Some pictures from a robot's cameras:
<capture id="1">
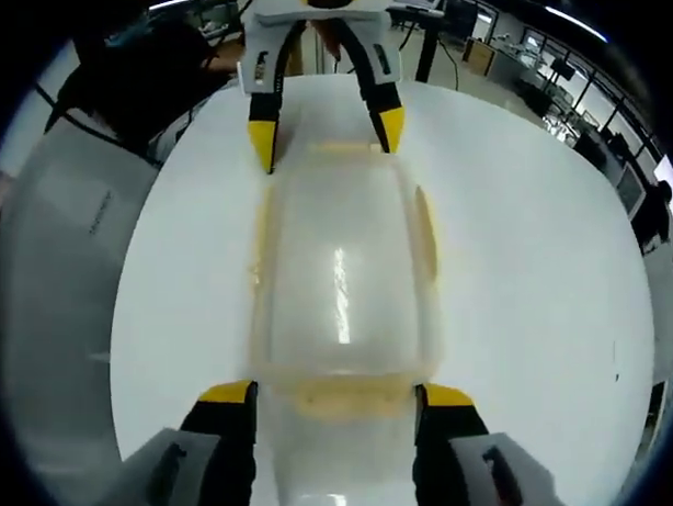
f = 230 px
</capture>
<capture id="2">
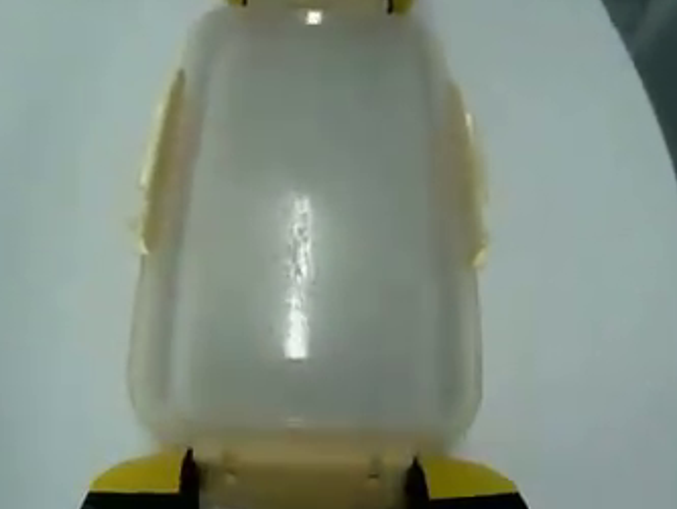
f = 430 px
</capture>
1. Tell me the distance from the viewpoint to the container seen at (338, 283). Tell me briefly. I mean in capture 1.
The container seen at (338, 283) sits 5.6 inches from the camera.
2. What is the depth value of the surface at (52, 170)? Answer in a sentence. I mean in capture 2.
The surface at (52, 170) lies at roughly 5.7 inches from the camera.
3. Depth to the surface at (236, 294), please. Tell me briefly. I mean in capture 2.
The camera depth at the surface at (236, 294) is 5.1 inches.
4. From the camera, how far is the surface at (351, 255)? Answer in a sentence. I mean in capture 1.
In camera coordinates, the surface at (351, 255) has a depth of 6.0 inches.
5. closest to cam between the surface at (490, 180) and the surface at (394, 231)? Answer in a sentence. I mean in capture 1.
In the comparison between the surface at (490, 180) and the surface at (394, 231), the closer to the camera is the surface at (394, 231).
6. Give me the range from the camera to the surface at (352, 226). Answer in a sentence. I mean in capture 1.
The estimated depth of the surface at (352, 226) from the camera is 6.4 inches.
